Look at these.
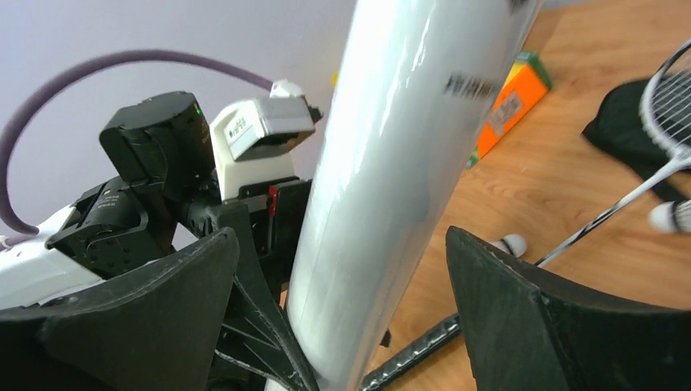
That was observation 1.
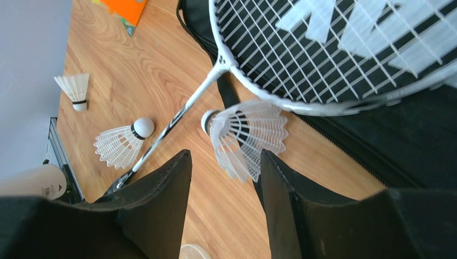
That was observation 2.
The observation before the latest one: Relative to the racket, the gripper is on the left.
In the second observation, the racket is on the right.
